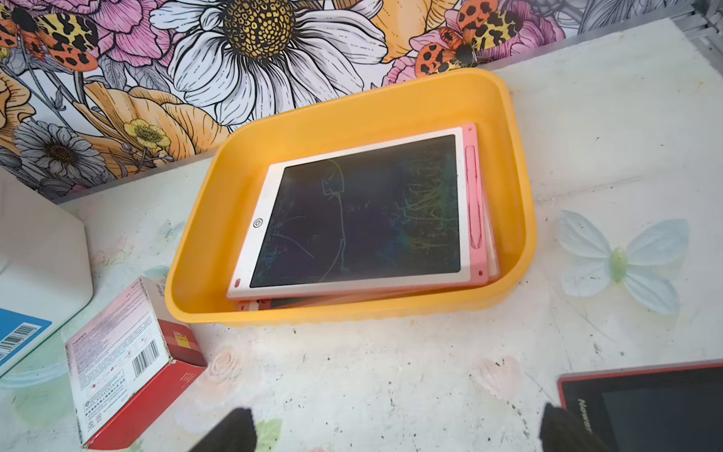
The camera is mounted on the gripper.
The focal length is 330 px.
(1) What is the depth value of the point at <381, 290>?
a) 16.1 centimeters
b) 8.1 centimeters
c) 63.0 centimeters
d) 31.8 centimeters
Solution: d
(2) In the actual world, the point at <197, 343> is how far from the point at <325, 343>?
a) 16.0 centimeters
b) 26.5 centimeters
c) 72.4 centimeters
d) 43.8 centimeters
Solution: a
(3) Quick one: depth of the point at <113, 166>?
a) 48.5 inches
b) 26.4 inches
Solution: b
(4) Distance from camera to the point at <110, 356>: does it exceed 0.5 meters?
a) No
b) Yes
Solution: a
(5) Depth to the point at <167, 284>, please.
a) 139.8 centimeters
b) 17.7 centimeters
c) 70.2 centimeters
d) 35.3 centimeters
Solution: d
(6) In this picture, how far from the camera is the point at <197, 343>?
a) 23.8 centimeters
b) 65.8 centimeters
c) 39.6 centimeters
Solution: c
